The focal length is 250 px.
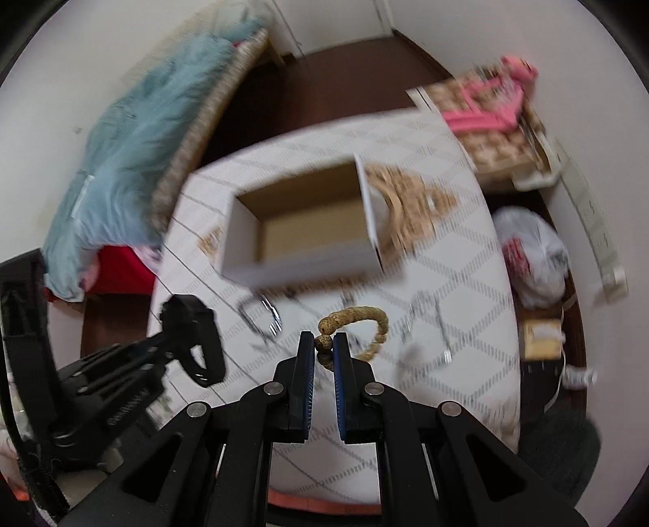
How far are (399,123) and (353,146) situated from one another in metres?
0.097

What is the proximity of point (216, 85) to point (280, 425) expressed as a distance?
1228 mm

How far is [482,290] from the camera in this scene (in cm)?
23.9

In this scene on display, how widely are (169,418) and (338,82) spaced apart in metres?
1.795

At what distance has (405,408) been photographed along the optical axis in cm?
6.5

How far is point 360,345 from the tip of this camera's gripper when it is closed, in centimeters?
14.8

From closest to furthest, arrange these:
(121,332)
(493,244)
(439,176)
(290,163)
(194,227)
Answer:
1. (493,244)
2. (439,176)
3. (290,163)
4. (194,227)
5. (121,332)

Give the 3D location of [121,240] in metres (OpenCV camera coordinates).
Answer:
(-0.497, -0.088, 0.467)

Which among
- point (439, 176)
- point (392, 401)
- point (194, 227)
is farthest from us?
point (194, 227)

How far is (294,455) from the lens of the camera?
0.241 metres

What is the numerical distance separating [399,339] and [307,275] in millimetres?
127

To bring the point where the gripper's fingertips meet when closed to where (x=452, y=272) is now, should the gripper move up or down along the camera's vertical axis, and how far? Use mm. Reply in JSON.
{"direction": "up", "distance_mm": 41}

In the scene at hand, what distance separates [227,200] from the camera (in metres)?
0.427

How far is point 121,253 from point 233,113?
4.984 feet

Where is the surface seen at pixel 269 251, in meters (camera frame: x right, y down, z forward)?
(-0.074, -0.034, 0.347)

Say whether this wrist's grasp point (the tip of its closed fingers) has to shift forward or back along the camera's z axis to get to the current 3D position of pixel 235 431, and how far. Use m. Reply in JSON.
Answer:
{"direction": "back", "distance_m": 0.074}

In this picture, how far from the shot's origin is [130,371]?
0.371 feet

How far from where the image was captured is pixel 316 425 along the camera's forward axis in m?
0.248

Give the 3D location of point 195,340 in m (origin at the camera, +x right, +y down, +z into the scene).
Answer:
(-0.105, 0.053, 0.184)

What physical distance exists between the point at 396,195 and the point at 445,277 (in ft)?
0.427

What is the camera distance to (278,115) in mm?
1290

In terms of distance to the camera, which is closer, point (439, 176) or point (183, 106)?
point (439, 176)

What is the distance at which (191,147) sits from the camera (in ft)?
2.182

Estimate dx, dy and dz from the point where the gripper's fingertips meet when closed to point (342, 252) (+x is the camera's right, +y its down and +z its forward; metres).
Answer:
(0.018, -0.059, 0.107)

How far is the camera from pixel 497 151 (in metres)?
0.515

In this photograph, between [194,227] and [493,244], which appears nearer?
[493,244]
